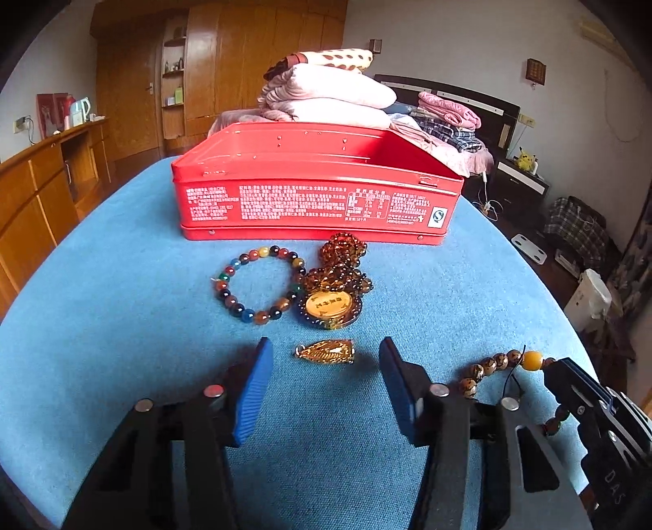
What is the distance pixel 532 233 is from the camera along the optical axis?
5.060 ft

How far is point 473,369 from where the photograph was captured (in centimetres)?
12.0

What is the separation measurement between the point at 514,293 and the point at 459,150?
5.510ft

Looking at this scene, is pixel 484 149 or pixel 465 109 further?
pixel 484 149

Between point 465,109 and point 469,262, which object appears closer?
point 469,262

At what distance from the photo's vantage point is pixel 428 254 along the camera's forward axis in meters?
0.209

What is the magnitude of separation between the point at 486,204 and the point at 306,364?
2131 millimetres

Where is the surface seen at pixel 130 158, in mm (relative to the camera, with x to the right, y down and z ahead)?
(-2728, -1660, 2391)

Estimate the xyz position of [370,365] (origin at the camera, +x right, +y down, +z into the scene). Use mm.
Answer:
(24, 46, 126)

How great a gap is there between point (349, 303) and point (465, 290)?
0.334 feet

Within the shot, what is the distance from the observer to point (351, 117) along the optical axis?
109.6 cm

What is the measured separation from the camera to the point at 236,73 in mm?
2266

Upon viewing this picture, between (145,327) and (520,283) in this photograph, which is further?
(520,283)

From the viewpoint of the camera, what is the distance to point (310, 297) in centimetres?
14.9

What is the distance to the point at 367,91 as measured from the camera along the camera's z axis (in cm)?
103.6

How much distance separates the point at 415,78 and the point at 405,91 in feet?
0.719

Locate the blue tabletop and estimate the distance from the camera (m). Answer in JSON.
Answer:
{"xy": [122, 285], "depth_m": 0.146}

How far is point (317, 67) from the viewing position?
852mm
